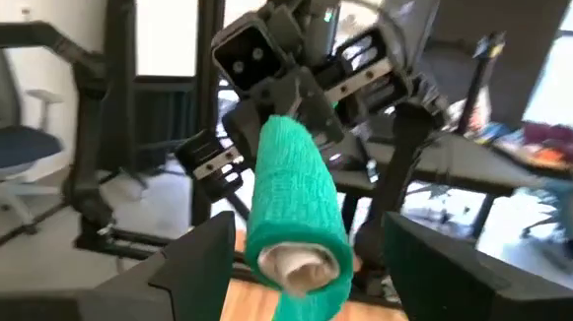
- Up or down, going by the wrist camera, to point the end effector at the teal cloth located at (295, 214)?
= up
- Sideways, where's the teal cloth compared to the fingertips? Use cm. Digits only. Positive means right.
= -0.6
